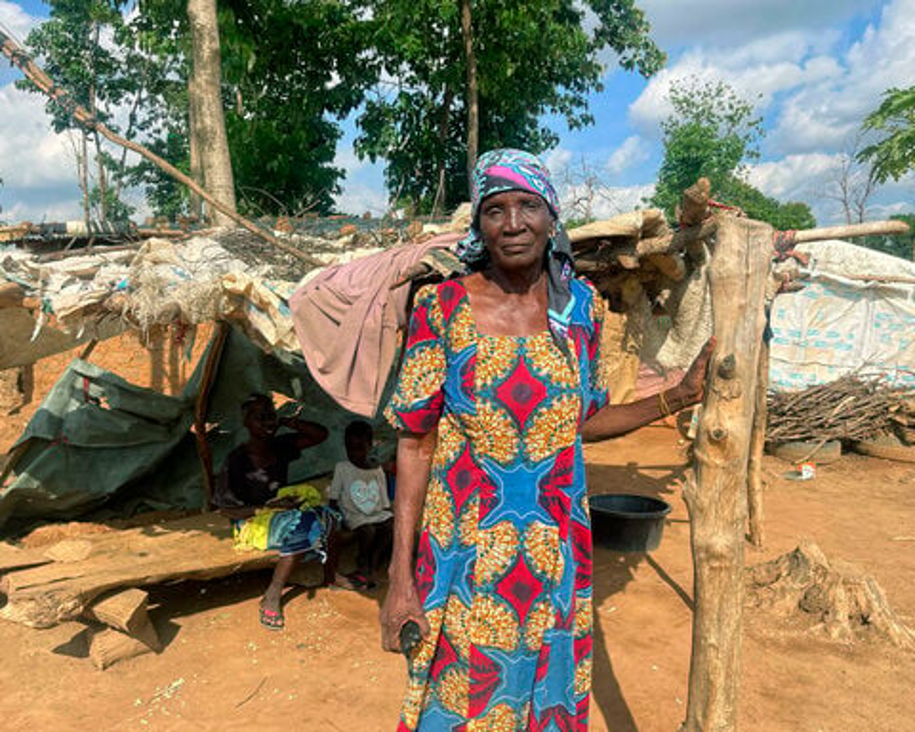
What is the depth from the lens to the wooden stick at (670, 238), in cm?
294.7
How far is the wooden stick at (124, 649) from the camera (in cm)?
369.4
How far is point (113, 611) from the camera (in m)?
3.67
